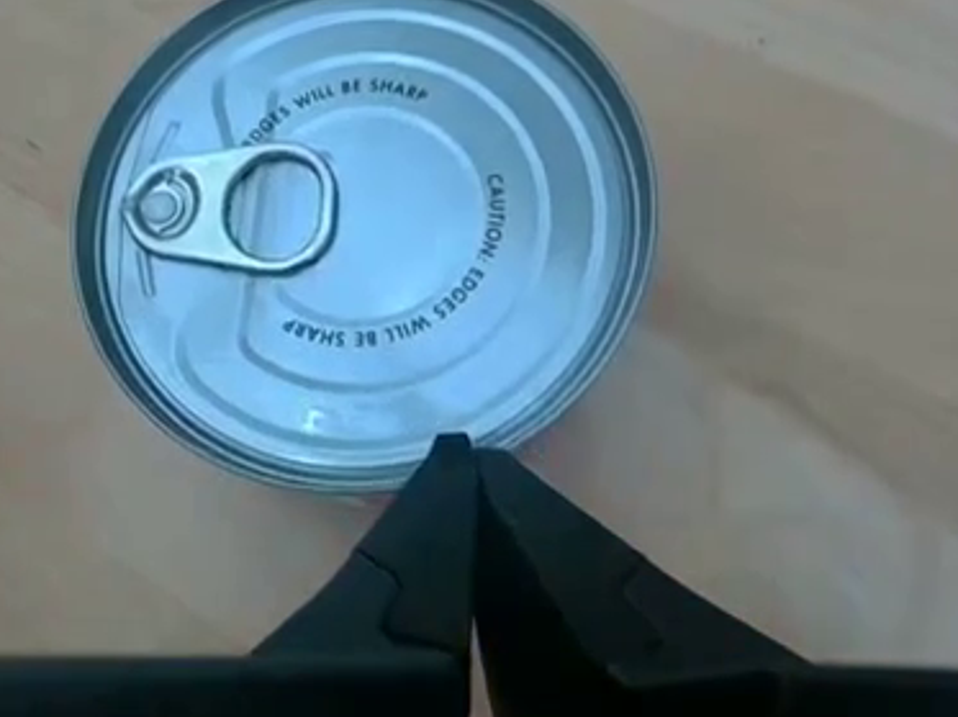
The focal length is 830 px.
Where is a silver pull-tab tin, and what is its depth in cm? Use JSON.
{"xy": [363, 219], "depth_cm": 12.1}
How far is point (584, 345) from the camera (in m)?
0.116
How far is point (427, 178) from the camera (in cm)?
12.2
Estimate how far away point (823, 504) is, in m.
0.134
